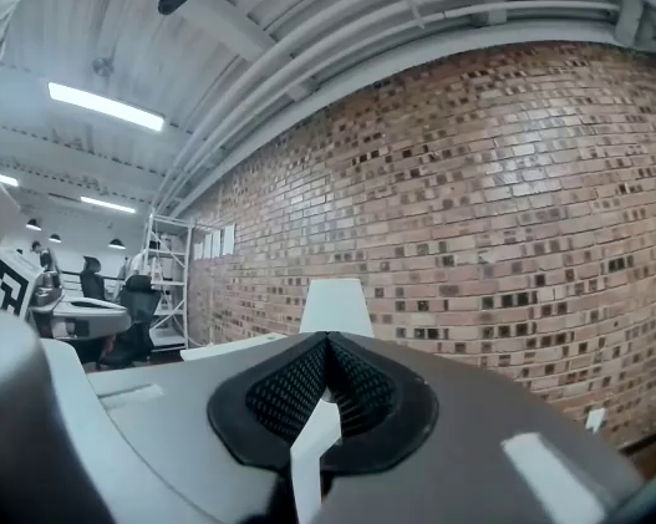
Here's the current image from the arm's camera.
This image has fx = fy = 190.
### checking depth order, the surface at (164, 147) or the surface at (166, 234) nearer the camera?
the surface at (164, 147)

### checking depth order, the surface at (187, 163) or the surface at (240, 288) nearer the camera?
the surface at (240, 288)

### checking depth order, the surface at (284, 291) or the surface at (359, 233) nearer the camera?
the surface at (359, 233)

